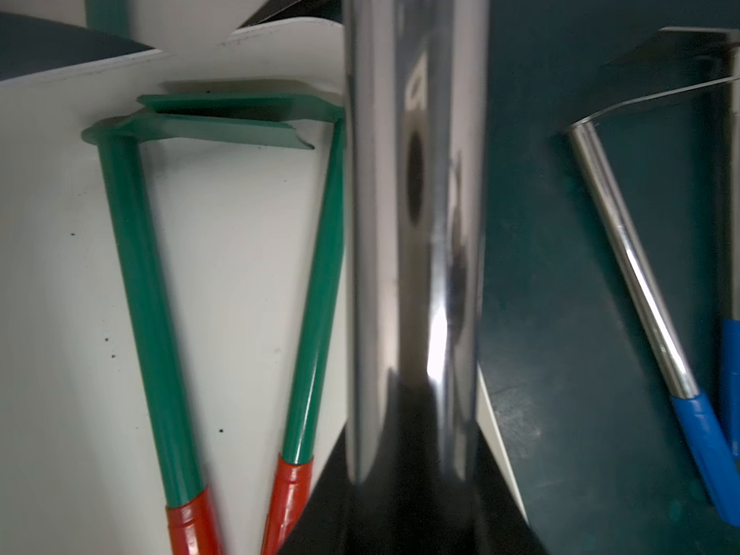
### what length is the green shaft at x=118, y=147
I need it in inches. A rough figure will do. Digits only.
9

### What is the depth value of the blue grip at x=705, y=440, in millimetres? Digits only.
288

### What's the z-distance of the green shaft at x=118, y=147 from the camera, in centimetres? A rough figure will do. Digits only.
23

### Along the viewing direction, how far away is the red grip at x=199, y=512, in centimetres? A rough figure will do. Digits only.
23

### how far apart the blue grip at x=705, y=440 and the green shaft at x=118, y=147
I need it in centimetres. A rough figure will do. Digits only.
49

